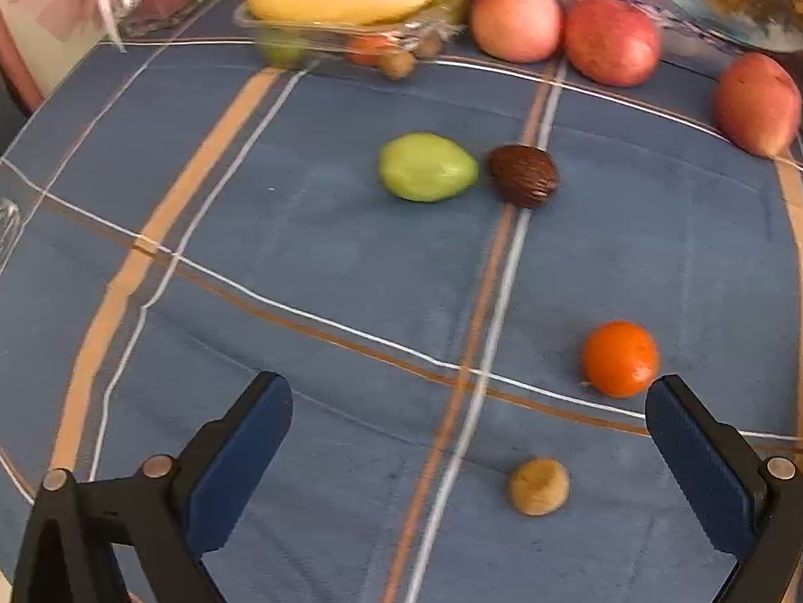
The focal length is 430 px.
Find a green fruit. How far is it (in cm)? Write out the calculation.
Location: (421, 166)
Edges: (378, 167), (477, 167)
Size in the image = 477 - 378 = 99 px
True size ≈ 5.5 cm
Distance from the camera = focal length × true size / size in the image = 430 × 5.5 / 99 = 23.9 cm
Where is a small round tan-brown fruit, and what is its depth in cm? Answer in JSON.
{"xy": [540, 483], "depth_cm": 15.6}
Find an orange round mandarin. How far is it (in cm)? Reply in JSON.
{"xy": [622, 351], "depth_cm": 17.7}
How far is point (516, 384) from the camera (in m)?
0.195
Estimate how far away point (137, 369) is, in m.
0.186
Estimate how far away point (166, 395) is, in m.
0.181
